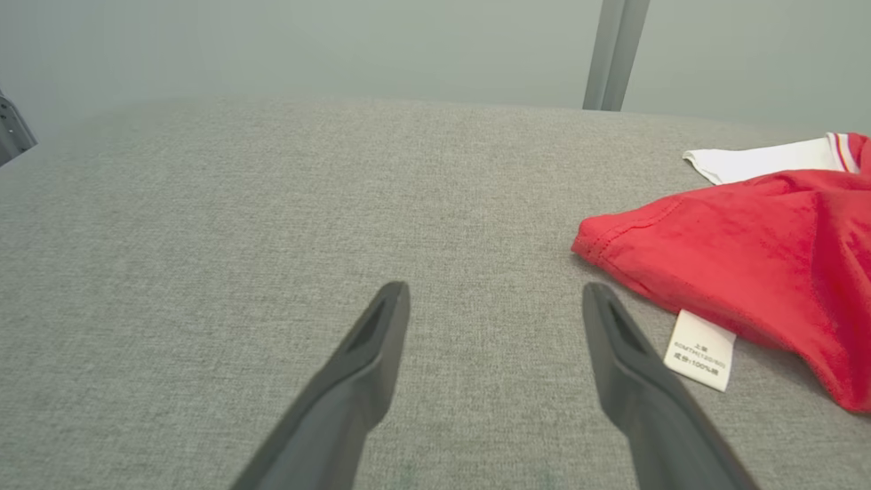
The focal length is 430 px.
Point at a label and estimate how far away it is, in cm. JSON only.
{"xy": [698, 356], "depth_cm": 18.3}
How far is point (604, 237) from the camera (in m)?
0.21
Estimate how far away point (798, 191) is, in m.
0.24
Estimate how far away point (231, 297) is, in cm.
19.5
